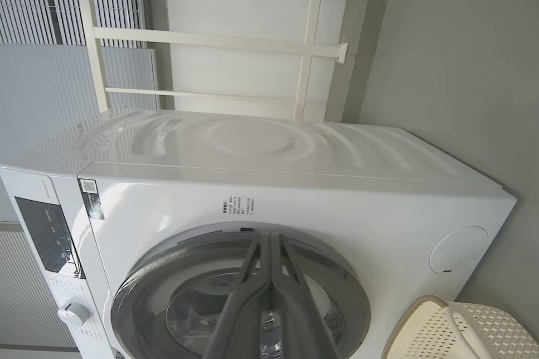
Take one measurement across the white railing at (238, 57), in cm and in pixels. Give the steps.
Actual span ≈ 84.5 cm
Edges: (88, 57), (344, 57)
Apparent span = 344 - 88 = 256 px
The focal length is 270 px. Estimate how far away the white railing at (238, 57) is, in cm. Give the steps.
Distance from the camera = focal length * actual span / apparent span = 270 * 84.5 / 256 = 89.1 cm
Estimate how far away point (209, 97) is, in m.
1.014
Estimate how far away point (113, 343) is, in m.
0.519
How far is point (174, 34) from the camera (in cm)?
87.9
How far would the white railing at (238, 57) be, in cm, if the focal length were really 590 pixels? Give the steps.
Distance from the camera = focal length * actual span / apparent span = 590 * 84.5 / 256 = 194.7 cm
